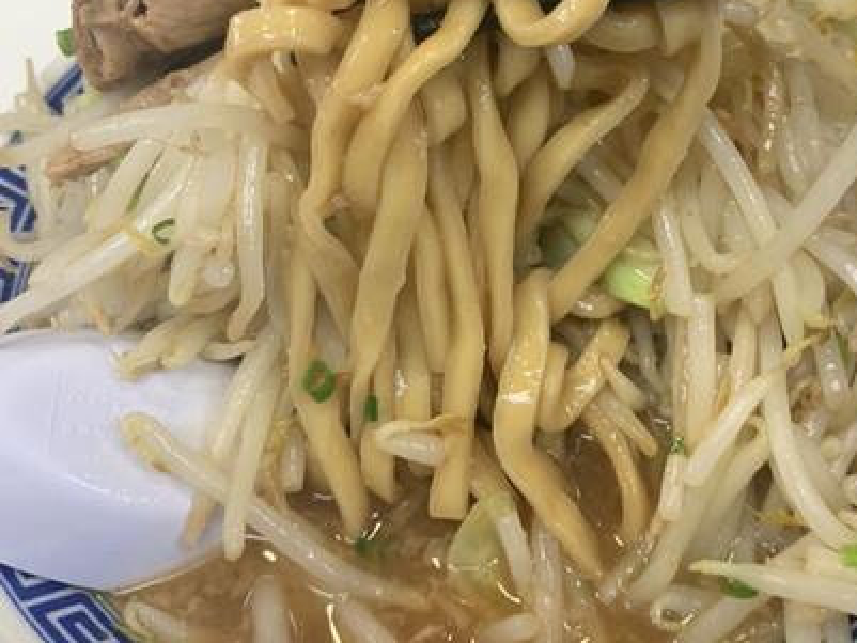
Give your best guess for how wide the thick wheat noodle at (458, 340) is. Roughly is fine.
7 millimeters.
